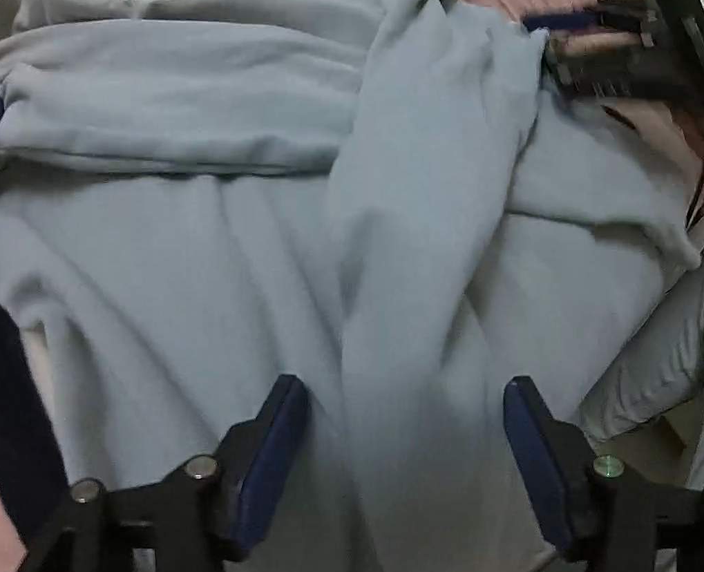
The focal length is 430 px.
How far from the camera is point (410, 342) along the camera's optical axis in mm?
126

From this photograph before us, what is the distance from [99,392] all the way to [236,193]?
89 mm

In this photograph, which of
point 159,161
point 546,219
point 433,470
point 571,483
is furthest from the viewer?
point 546,219

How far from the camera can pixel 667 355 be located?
1.053 ft

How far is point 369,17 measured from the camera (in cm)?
21.8

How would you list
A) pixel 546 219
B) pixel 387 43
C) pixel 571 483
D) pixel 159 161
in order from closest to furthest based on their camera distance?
1. pixel 571 483
2. pixel 159 161
3. pixel 546 219
4. pixel 387 43

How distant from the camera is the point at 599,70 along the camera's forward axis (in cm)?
17.8

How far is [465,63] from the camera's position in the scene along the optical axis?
19.7cm

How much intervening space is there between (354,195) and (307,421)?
84 mm

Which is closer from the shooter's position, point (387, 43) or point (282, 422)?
point (282, 422)

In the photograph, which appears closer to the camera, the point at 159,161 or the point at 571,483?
the point at 571,483

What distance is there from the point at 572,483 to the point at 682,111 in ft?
0.806

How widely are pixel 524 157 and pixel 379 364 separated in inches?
4.91

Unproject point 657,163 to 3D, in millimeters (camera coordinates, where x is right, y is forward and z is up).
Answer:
(193, 211, 79)

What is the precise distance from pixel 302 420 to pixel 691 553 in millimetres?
102

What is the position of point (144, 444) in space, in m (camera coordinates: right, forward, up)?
(-0.062, 0.107, -0.046)

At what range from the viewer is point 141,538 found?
0.228ft

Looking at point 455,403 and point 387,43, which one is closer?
point 455,403

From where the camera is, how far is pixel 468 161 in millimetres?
164

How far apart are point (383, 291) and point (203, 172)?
0.086 m

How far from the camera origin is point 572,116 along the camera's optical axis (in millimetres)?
206

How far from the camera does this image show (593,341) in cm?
16.2

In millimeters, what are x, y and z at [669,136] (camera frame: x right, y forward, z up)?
(248, 252, 120)
